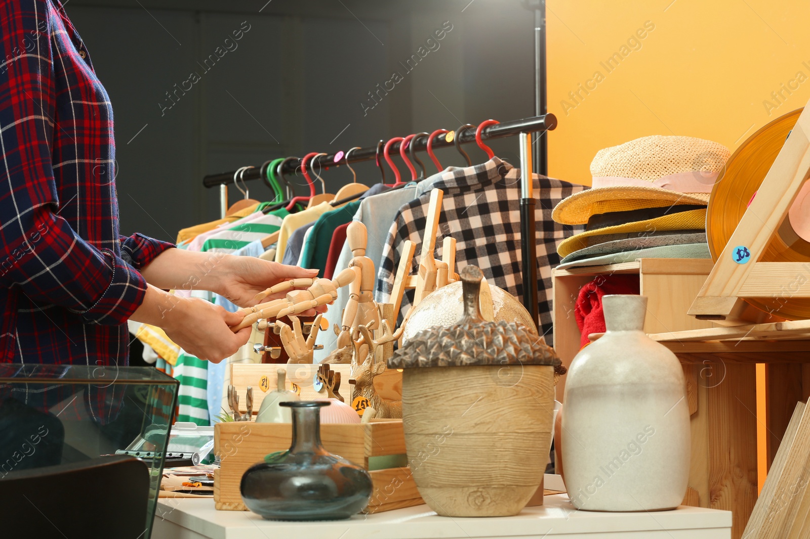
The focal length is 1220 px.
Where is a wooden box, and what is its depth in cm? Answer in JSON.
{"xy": [334, 440], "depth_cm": 161.4}
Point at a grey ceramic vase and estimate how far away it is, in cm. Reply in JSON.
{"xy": [625, 418], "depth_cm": 155.2}
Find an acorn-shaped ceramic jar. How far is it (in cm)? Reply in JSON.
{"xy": [476, 411], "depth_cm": 148.1}
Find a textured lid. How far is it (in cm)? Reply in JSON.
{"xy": [474, 338], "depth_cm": 150.2}
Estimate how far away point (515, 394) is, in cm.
149.1
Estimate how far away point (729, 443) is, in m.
2.41
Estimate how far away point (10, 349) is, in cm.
192.9
